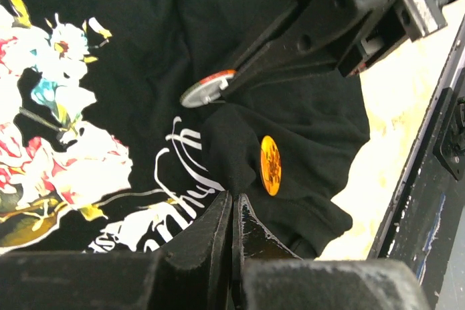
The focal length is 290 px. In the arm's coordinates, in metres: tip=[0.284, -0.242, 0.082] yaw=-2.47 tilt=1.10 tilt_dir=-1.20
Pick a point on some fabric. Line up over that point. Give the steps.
Fabric: at (98, 167)
Where the gripper would land: (190, 199)
Gap right in the picture ≈ -0.061 m
Gap up in the picture ≈ 0.019 m
Picture right, in the arm's axes = (cos(yaw), sin(yaw)) = (cos(-2.47), sin(-2.47)) = (-0.783, -0.622)
Picture up, in the arm's axes = (-sin(yaw), cos(yaw)) = (0.622, -0.783)
Move = gap right × picture right + gap up × picture up = -0.061 × (-0.783, -0.622) + 0.019 × (0.622, -0.783) = (0.060, 0.023) m
New position = tip + move = (0.284, -0.242) + (0.060, 0.023) = (0.344, -0.219) m
Distance to move = √(0.060² + 0.023²) = 0.064 m
Lined up before the move (within 0.02 m)? 0.064 ≥ 0.02, so no
